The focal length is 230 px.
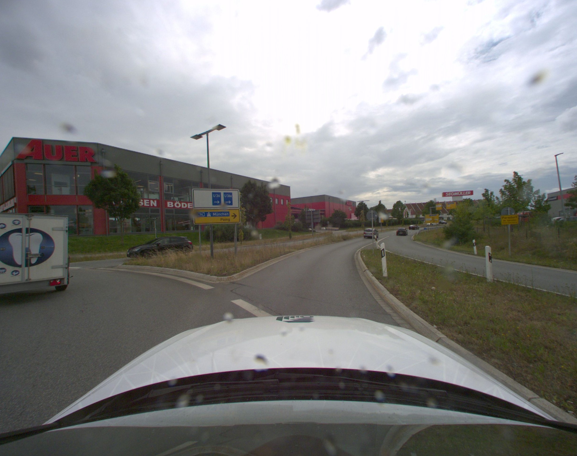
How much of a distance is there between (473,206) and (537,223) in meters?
9.01

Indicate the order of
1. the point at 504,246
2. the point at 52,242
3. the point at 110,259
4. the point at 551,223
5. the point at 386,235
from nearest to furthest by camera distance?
1. the point at 52,242
2. the point at 110,259
3. the point at 504,246
4. the point at 551,223
5. the point at 386,235

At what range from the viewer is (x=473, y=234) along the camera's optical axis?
2492 centimetres

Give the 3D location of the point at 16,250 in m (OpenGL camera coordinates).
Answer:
(-5.96, -0.48, -5.09)

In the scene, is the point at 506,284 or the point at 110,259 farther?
the point at 110,259

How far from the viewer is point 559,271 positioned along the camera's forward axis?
28.9 feet

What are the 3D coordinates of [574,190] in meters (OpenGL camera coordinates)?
(33.61, 4.39, -26.29)

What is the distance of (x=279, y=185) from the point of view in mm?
56881

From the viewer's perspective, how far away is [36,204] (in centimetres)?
2531

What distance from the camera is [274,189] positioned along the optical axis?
54945 millimetres

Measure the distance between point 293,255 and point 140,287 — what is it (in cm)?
936

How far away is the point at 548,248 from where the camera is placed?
1451cm

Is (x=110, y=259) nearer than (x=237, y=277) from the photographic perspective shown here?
No

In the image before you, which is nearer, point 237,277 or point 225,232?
point 237,277

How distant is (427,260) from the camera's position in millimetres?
11683

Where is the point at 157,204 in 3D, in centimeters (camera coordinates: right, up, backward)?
(-1855, 330, -3253)

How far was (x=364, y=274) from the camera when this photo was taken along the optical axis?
319 inches

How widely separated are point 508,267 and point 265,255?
37.5 feet

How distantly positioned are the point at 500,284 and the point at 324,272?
4967mm

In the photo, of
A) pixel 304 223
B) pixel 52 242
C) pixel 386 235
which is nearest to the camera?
pixel 52 242

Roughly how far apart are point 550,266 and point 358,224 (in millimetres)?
70182

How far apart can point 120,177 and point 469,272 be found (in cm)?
2831

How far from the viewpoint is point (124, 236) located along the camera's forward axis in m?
27.3
